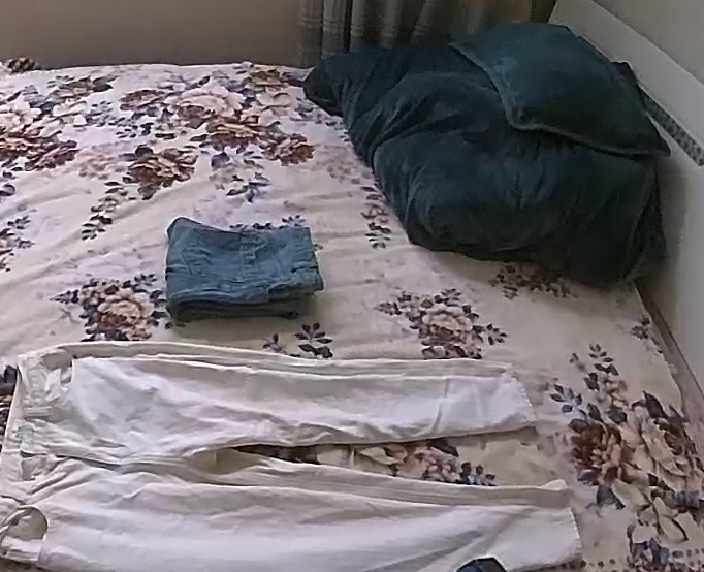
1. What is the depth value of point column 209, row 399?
0.94 m
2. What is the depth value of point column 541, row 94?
1.30 m
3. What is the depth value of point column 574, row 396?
1.09 m
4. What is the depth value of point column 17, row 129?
1.46 m
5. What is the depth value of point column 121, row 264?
1.13 m
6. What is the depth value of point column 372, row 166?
1.47 m
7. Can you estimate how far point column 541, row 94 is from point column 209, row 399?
0.95 m
